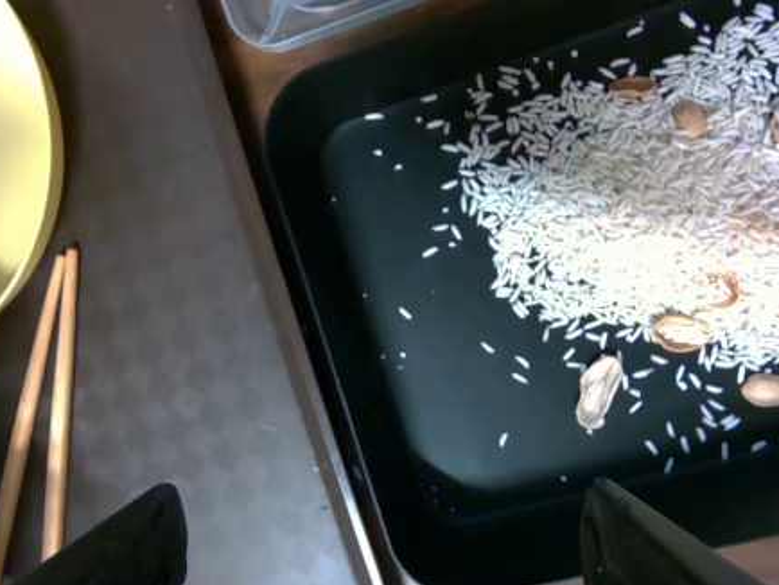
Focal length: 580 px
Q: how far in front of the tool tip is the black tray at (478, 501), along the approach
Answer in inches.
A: Roughly 4.4 inches.
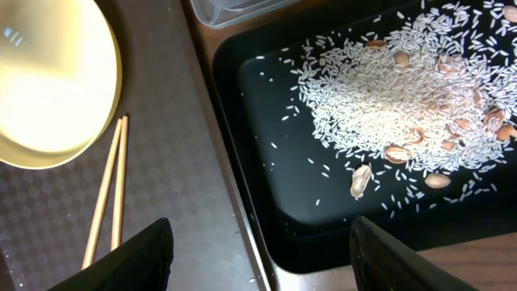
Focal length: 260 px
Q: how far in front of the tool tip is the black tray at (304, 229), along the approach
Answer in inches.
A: Roughly 4.3 inches.
